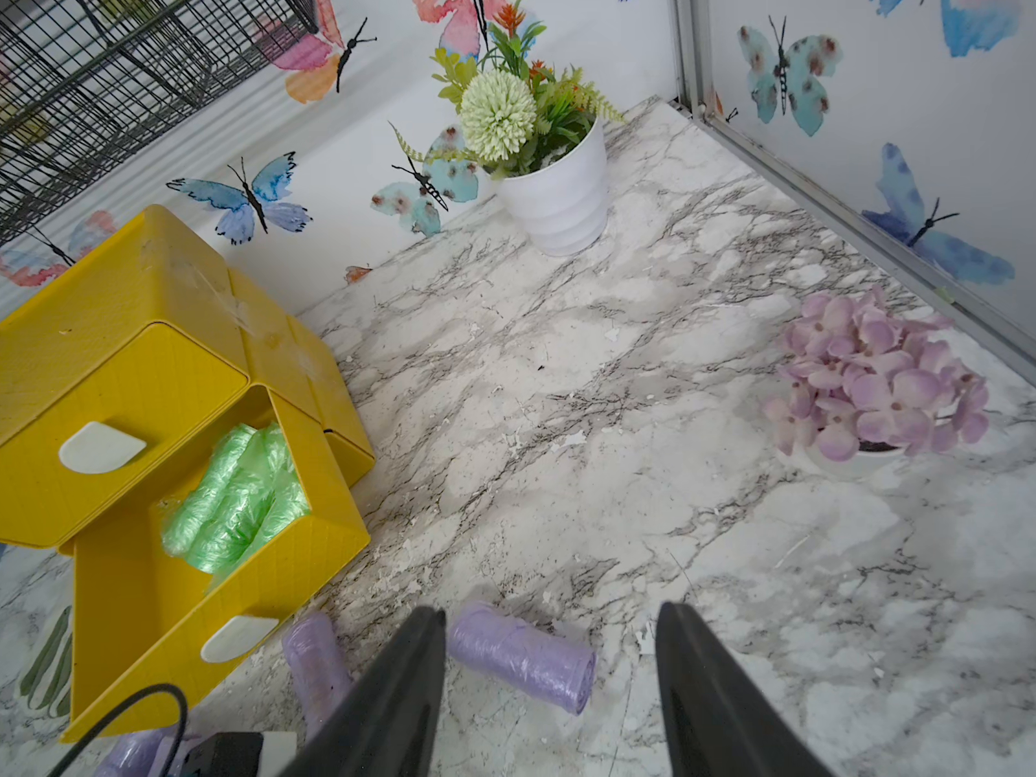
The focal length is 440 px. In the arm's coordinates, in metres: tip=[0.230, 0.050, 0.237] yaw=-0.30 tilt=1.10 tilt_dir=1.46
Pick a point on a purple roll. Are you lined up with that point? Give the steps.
Purple roll: at (546, 665)
Spot straight below the gripper: (666, 681)
Error right in the picture ≈ -0.070 m
Error up in the picture ≈ 0.008 m
Picture right, in the arm's axes = (cos(yaw), sin(yaw)) = (cos(-0.30), sin(-0.30)) = (0.955, -0.296)
Picture up, in the arm's axes = (-sin(yaw), cos(yaw)) = (0.296, 0.955)
Move = error right × picture right + error up × picture up = -0.070 × (0.955, -0.296) + 0.008 × (0.296, 0.955) = (-0.064, 0.028) m
Target = tip + move = (0.230, 0.050) + (-0.064, 0.028) = (0.166, 0.078) m
Length of the move = √((-0.064)² + 0.028²) = 0.070 m
Lined up (within 0.02 m)? 0.070 ≥ 0.02, so no
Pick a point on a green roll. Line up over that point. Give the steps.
Green roll: at (196, 511)
Spot straight below the gripper: (666, 681)
Error right in the picture ≈ -0.330 m
Error up in the picture ≈ 0.101 m
Picture right, in the arm's axes = (cos(yaw), sin(yaw)) = (cos(-0.30), sin(-0.30)) = (0.955, -0.296)
Picture up, in the arm's axes = (-sin(yaw), cos(yaw)) = (0.296, 0.955)
Move = error right × picture right + error up × picture up = -0.330 × (0.955, -0.296) + 0.101 × (0.296, 0.955) = (-0.285, 0.194) m
Target = tip + move = (0.230, 0.050) + (-0.285, 0.194) = (-0.055, 0.244) m
Length of the move = √((-0.285)² + 0.194²) = 0.345 m
Lined up before moving (within 0.02 m)? 0.345 ≥ 0.02, so no
